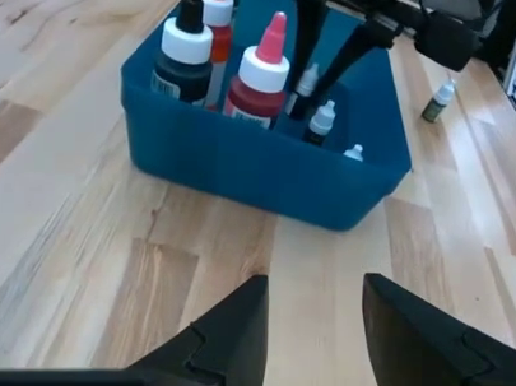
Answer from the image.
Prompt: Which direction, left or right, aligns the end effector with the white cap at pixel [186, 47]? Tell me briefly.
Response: Left for the white cap at pixel [186, 47].

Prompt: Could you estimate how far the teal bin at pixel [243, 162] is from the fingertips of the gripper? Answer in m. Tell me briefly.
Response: Looks like 0.169 meters.

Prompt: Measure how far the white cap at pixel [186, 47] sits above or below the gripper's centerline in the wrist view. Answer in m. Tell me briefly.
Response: 0.069 meters up relative to the gripper axis.

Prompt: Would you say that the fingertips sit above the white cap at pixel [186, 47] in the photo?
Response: No.

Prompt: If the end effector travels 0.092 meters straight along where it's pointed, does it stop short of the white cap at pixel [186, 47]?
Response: Yes.

